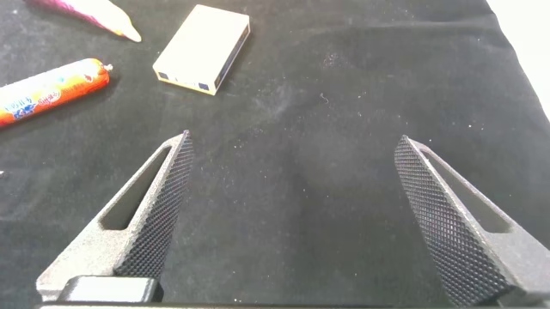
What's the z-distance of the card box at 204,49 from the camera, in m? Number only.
0.262

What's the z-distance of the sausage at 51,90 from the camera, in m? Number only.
0.247

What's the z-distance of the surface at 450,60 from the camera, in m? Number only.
0.272

